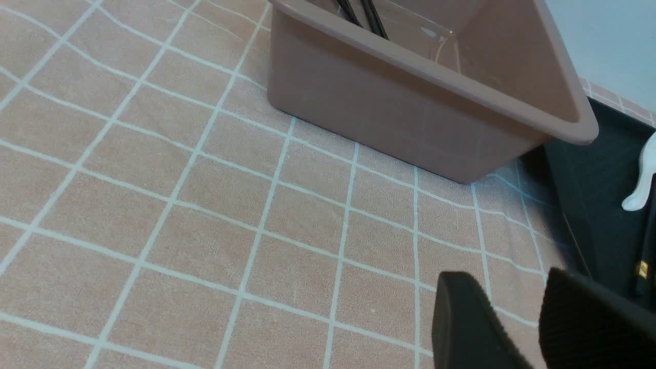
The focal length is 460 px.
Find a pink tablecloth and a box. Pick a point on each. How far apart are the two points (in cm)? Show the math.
Pink tablecloth: at (205, 205), depth: about 24.1 cm
Box: at (389, 117), depth: about 29.1 cm
Difference across the image: about 11.6 cm
Depth difference = 29.1 - 24.1 = 5.0 cm
Straight-line distance = sqrt(difference across the image^2 + depth difference^2) = sqrt(11.6^2 + 5.0^2) = 12.6 cm
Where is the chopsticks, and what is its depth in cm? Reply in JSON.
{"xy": [371, 18], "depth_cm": 44.1}
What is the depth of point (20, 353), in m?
0.169
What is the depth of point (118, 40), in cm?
29.1
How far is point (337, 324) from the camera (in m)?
0.227
